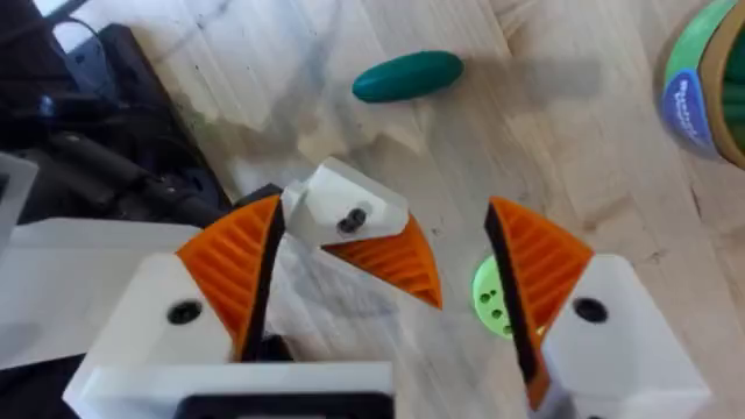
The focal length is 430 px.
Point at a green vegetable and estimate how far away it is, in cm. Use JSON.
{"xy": [406, 76], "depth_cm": 32.7}
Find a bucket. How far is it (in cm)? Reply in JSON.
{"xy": [704, 80], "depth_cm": 24.9}
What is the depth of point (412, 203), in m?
0.38
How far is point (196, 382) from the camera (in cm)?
9.5
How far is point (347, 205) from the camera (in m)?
0.21
